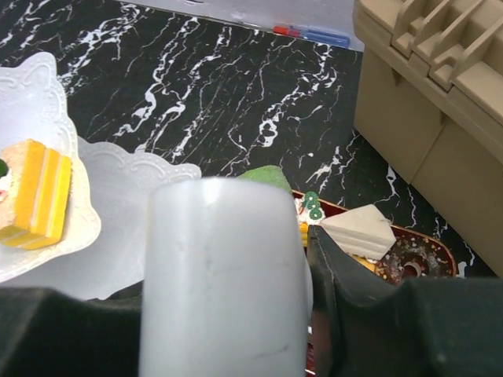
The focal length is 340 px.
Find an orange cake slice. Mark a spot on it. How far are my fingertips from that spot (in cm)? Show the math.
Where the fingertips would meet: at (271, 232), depth ≈ 14.9 cm
Orange cake slice: at (23, 220), depth ≈ 20.0 cm
Ahead = object depth - fingertip depth = 20.0 - 14.9 = 5.1 cm
Right of the fingertips ≈ -15.0 cm
Down from the fingertips ≈ -0.1 cm
Straight-line distance = √(ahead² + right² + down²) = √(5.1² + (-15.0)² + (-0.1)²) = 15.8 cm
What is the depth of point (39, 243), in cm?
21.5
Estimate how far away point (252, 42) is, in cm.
50.9
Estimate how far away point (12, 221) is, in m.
0.195
